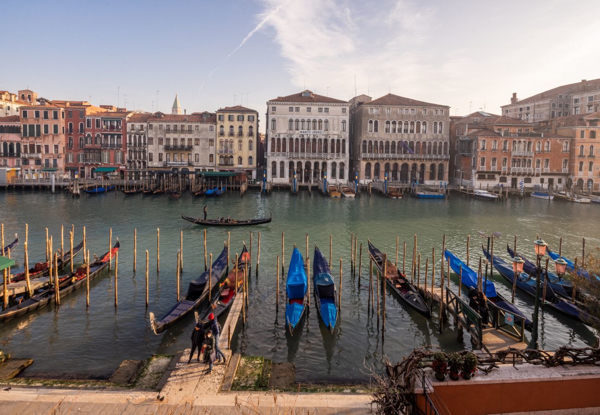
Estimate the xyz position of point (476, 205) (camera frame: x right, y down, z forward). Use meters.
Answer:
(16.38, -0.15, 38.25)

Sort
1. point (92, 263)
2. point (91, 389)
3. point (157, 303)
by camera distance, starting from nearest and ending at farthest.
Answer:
point (91, 389), point (157, 303), point (92, 263)

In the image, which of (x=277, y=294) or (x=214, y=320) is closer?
(x=214, y=320)

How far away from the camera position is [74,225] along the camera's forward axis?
84.4ft

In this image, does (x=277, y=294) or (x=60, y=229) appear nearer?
(x=277, y=294)

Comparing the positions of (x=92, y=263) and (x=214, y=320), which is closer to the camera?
(x=214, y=320)

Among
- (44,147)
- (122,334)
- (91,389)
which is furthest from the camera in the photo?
(44,147)

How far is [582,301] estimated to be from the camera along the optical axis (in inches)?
514

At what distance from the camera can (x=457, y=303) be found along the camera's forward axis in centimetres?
1135

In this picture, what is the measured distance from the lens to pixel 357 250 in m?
20.7

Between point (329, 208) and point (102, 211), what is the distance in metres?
18.1

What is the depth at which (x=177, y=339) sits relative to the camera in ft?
36.0

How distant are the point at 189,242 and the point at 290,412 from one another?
16547mm

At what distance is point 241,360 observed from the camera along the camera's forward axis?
8.82m

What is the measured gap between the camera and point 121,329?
11570 millimetres

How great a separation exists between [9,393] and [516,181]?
51187 mm

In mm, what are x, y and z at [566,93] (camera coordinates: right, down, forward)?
(37126, -15847, 57406)

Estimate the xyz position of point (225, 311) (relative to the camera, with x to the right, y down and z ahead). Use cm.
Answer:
(-227, 314, 1250)

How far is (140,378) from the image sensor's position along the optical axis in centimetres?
827

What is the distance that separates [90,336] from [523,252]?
1922 centimetres

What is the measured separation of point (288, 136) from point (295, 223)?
23.2 meters

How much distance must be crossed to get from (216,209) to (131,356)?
24697mm

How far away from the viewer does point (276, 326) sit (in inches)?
473
